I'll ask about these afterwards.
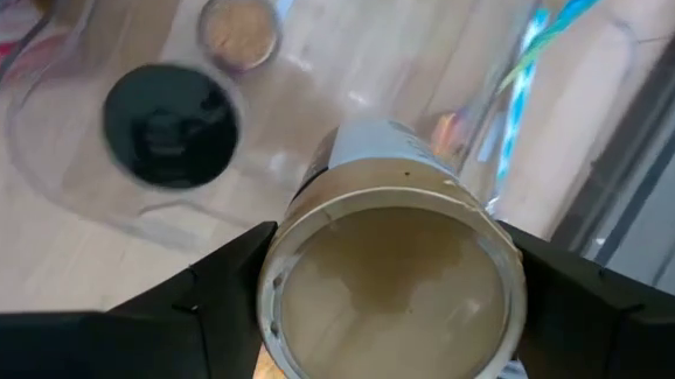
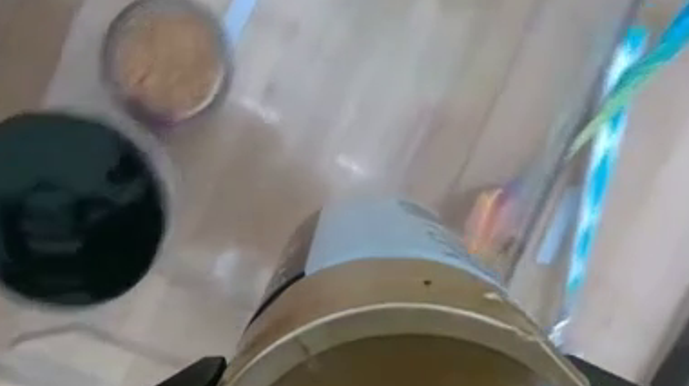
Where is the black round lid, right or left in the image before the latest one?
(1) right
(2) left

(2) left

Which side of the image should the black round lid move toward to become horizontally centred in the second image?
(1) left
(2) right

(2) right

